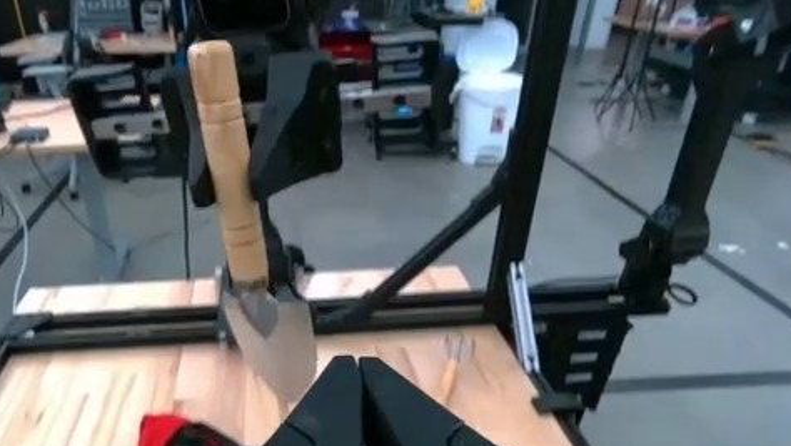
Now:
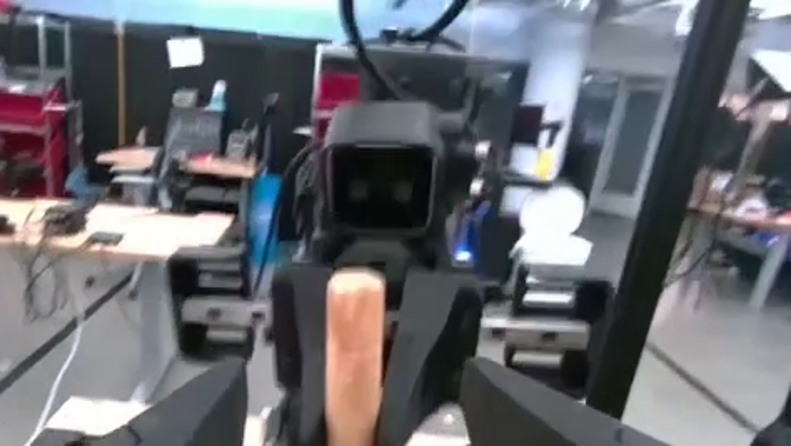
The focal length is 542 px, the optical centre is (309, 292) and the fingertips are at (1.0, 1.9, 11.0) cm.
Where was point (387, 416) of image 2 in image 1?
[256, 168]
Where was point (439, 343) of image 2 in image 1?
[300, 108]
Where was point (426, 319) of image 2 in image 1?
[287, 93]
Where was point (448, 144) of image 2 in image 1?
out of view
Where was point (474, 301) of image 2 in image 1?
[329, 76]
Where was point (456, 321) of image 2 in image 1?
[314, 93]
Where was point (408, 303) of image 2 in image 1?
[271, 83]
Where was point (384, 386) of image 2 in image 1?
[252, 145]
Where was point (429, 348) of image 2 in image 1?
[291, 112]
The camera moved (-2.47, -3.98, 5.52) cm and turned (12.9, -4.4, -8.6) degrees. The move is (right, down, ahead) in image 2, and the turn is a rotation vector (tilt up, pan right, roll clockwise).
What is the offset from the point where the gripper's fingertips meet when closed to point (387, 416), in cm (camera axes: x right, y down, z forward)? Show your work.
In image 1: (256, 168)
Lens distortion: small
With the camera's turn undone = (256, 168) rotated by (-12.9, 4.4, 8.6) degrees = (308, 289)
Shift in y = 289 - 416 = -127 px
Pixels from centre = 289 - 292 = -3 px
Depth = (focal length * move down - pixels from centre * move ahead) / shift = (542 * (-3.98) - (-3) * 5.52) / (-127) = (-2157.16 - (-16.56)) / (-127) = -2140.6 / (-127) = 16.9 cm
Right of the camera = (x - centre x) * depth / focal length = (387 - 309) * 16.9 / 542 = 2.4 cm
Down from the camera = (y - centre y) * depth / focal length = (416 - 292) * 16.9 / 542 = 3.9 cm
From the fingertips = (right, down, depth) - fingertips = (2.4, 3.9, 16.9) - (1.0, 1.9, 11.0) = (1.4, 2.0, 5.9) cm
Between the fingers? no
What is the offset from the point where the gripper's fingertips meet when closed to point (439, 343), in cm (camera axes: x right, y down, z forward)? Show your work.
In image 1: (300, 108)
Lens distortion: small
With the camera's turn undone = (300, 108) rotated by (-12.9, 4.4, 8.6) degrees = (359, 239)
Shift in y = 239 - 343 = -104 px
Pixels from centre = 239 - 292 = -53 px
Depth = (focal length * move down - pixels from centre * move ahead) / shift = (542 * (-3.98) - (-53) * 5.52) / (-104) = (-2157.16 - (-292.56)) / (-104) = -1864.6 / (-104) = 17.9 cm
Right of the camera = (x - centre x) * depth / focal length = (439 - 309) * 17.9 / 542 = 4.3 cm
Down from the camera = (y - centre y) * depth / focal length = (343 - 292) * 17.9 / 542 = 1.7 cm
From the fingertips = (right, down, depth) - fingertips = (4.3, 1.7, 17.9) - (1.0, 1.9, 11.0) = (3.3, -0.2, 6.9) cm
Between the fingers? no
